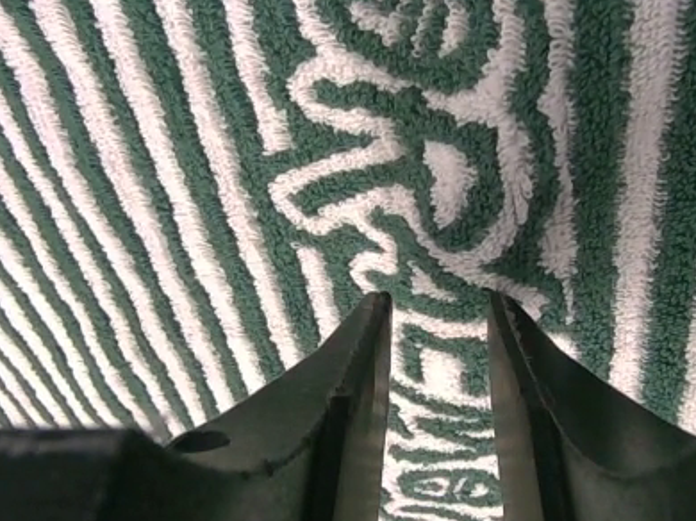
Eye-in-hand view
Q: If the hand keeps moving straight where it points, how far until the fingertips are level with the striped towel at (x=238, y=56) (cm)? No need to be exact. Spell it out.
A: Four centimetres
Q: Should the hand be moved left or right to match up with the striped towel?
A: Left
